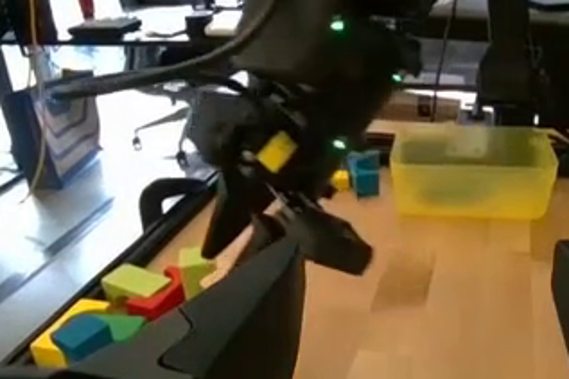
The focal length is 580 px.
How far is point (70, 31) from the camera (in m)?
2.208
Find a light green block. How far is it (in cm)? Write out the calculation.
Pixel: (128, 282)
Edge pixels: (102, 286), (164, 275)
Size in pixels = √((164 − 102)² + (286 − 275)²) = 63 px
Real size ≈ 5.5 cm
Distance from the camera = focal length × real size / size in pixels = 580 × 5.5 / 63 = 50.6 cm
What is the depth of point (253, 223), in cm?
38.8
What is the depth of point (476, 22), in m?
1.093
